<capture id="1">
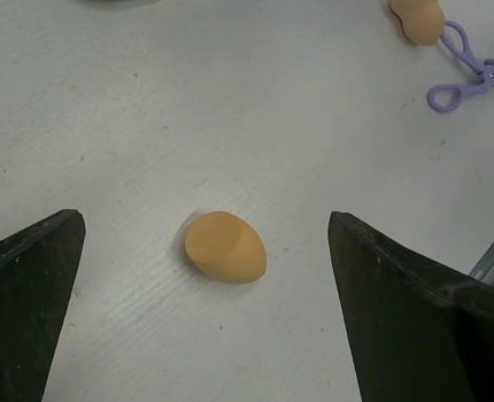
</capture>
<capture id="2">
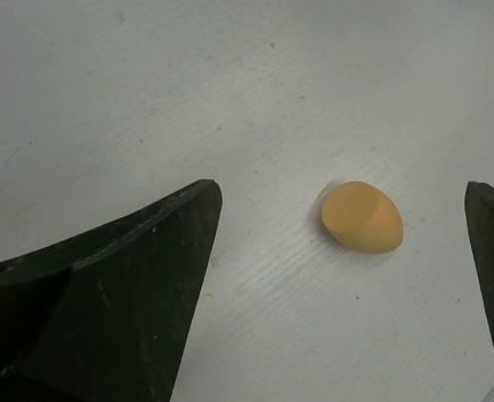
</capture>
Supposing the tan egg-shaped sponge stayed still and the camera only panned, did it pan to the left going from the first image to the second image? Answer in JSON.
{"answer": "yes"}
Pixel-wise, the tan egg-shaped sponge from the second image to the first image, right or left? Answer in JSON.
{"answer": "left"}
